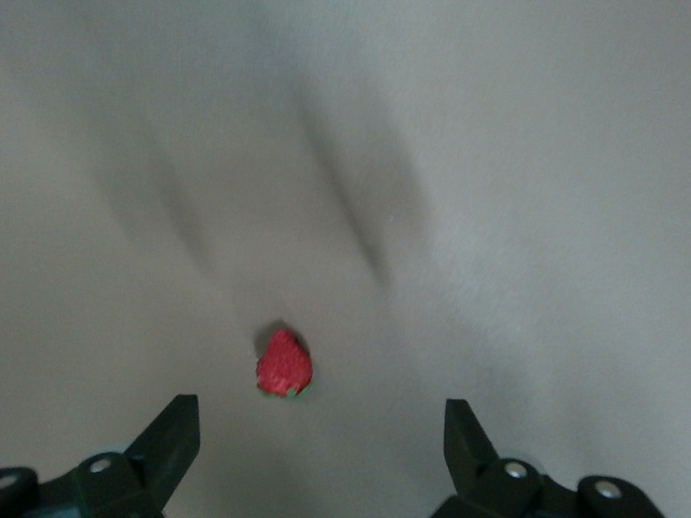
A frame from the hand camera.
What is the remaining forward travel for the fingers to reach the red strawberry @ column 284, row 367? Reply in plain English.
In the pointing direction, the distance still to close between the jaws and the red strawberry @ column 284, row 367 is 6.3 centimeters.
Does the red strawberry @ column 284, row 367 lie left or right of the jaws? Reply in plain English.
In the photo, the red strawberry @ column 284, row 367 is found to the left of the gripper.
